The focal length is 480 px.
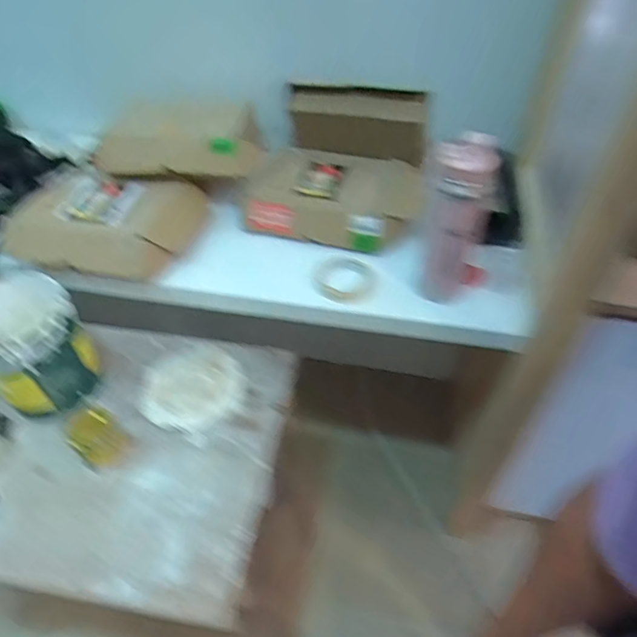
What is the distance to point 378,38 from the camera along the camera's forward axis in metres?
0.785

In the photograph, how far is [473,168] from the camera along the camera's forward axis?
0.651 m

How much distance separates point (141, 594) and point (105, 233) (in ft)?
1.825

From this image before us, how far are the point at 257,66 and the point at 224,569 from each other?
3.014 feet

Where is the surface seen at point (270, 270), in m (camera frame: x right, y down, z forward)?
(-0.083, -0.084, 0.842)

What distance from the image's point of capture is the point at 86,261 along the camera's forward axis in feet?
2.767

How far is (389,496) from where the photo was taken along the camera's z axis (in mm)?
1464

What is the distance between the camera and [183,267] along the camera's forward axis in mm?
855

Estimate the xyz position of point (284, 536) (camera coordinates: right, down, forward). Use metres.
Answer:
(-0.096, 0.624, 1.386)

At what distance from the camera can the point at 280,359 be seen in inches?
37.56

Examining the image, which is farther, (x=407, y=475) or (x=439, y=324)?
(x=407, y=475)

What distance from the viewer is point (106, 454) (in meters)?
0.766

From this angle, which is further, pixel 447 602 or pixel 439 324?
pixel 447 602

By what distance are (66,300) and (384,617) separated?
1.033m

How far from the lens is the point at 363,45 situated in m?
0.836

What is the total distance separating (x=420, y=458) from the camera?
1.457 m

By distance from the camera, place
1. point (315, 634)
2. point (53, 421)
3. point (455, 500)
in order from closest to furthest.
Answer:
point (53, 421) < point (315, 634) < point (455, 500)

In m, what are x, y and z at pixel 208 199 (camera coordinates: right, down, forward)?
(-0.223, -0.242, 0.983)

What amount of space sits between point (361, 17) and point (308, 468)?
1212 mm

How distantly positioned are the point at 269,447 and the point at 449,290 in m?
0.415

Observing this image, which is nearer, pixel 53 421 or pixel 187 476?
pixel 187 476

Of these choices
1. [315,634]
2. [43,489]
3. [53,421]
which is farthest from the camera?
[315,634]

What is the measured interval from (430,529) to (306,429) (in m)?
0.467
